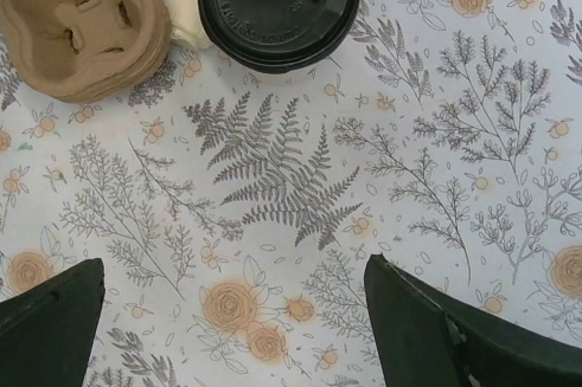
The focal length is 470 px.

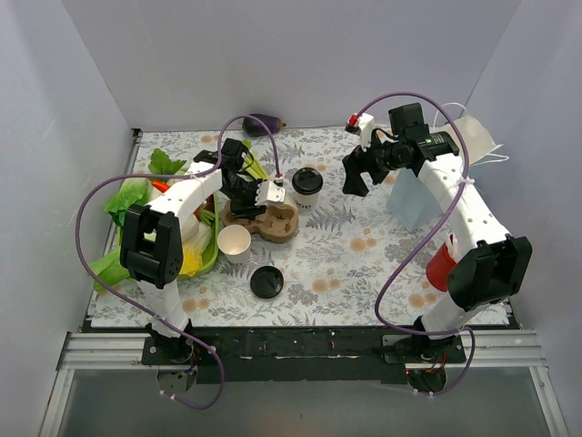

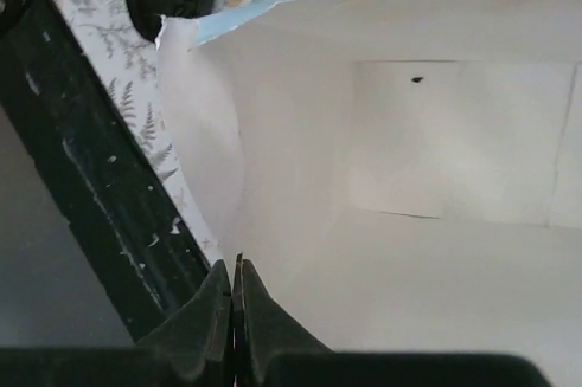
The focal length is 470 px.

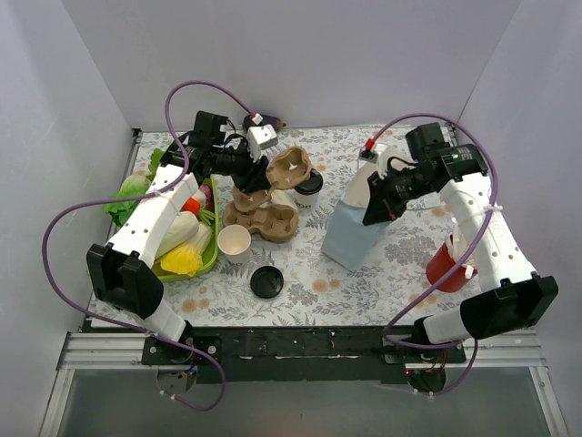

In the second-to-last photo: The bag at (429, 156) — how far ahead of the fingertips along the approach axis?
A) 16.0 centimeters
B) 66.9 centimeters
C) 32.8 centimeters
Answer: A)
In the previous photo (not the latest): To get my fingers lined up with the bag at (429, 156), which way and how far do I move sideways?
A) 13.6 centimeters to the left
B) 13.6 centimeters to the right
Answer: B)
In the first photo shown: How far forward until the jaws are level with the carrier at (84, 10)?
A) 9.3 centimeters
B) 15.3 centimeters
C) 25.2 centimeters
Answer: C)
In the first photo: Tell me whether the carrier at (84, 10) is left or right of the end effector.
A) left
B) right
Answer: A)
